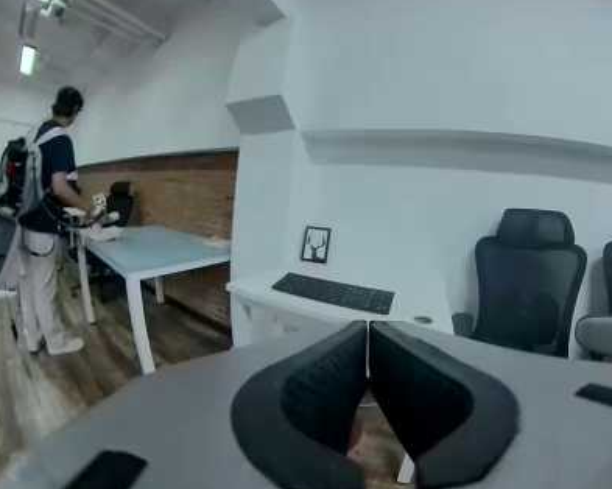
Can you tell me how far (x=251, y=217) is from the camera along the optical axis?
1.351m

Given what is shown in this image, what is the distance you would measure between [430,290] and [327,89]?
1109 millimetres

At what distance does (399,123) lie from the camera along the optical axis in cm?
90.3

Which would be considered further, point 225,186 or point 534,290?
point 225,186

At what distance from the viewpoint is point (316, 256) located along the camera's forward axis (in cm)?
132.8

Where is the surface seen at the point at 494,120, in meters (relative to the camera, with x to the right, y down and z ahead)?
(0.774, -0.512, 0.688)

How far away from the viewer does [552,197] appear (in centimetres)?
71.4

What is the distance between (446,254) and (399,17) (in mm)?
1267

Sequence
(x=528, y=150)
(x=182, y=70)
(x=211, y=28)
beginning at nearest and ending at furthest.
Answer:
(x=528, y=150) → (x=211, y=28) → (x=182, y=70)

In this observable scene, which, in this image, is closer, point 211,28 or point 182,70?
point 211,28

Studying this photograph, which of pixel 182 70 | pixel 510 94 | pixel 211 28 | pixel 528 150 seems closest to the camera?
pixel 510 94

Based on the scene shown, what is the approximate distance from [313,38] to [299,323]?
1.444 m

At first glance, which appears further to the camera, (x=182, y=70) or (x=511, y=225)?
(x=182, y=70)

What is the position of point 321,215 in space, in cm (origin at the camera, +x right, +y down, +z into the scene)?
(8.5, -16.2, 132.8)

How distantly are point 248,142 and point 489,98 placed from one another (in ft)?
4.245

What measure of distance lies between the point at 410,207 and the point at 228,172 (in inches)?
50.74

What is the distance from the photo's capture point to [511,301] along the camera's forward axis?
0.775 m

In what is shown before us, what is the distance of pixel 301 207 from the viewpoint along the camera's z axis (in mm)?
1318

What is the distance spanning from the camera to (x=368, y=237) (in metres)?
1.209

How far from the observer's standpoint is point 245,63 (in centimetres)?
110.6

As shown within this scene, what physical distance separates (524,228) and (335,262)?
3.170 ft

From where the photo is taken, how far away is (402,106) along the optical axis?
88.1 centimetres

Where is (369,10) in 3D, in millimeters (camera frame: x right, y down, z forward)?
(269, -1258, 860)
